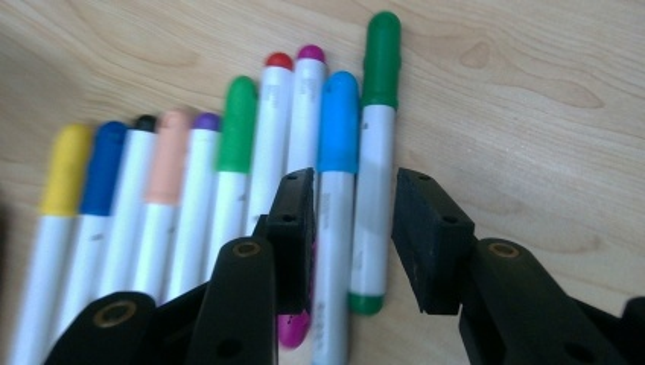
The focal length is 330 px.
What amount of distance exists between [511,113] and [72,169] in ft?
0.70

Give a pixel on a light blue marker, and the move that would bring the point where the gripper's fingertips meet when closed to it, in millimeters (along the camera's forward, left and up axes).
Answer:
(335, 206), offset (30, 3, -4)

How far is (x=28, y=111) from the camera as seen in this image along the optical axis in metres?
0.19

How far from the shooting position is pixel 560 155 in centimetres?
14.6

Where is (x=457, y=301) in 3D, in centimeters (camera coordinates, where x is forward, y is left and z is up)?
(7.7, -3.1, -2.8)

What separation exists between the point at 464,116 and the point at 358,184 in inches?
2.38

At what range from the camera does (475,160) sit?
150 millimetres

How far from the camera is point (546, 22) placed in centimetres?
15.4

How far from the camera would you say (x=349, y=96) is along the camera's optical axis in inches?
5.78

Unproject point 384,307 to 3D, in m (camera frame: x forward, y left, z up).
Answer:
(0.147, -0.028, -0.056)

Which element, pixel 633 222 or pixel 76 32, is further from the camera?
pixel 76 32

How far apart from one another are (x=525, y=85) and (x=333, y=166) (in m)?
0.10

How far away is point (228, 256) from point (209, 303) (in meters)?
0.01

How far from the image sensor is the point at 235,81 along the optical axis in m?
0.15

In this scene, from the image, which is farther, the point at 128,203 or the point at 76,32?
the point at 76,32

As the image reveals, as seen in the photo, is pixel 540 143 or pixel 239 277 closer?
pixel 239 277

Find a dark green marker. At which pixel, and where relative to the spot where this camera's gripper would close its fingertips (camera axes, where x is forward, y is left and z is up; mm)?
(374, 160), offset (31, -14, 16)

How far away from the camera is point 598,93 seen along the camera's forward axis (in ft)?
0.48

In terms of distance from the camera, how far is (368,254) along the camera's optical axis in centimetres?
13.8
